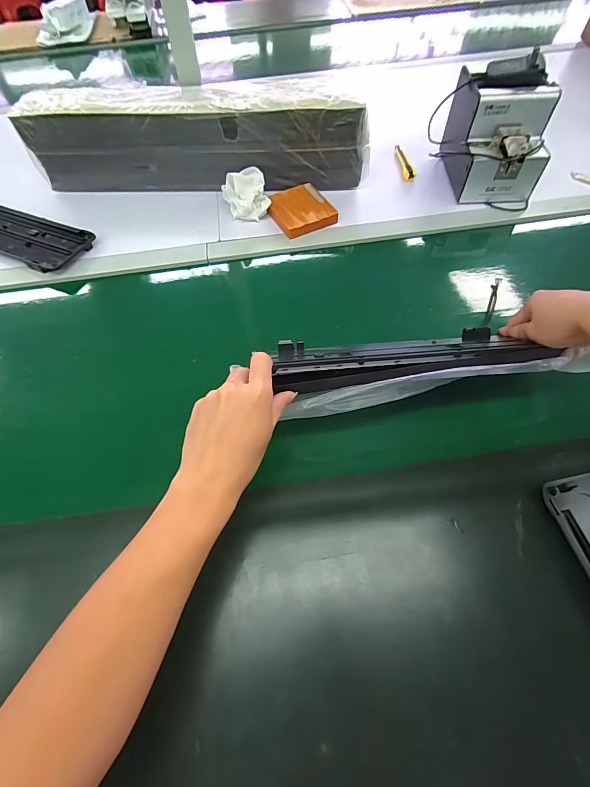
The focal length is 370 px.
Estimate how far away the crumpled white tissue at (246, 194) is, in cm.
65.3
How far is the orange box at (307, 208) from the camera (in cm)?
66.1
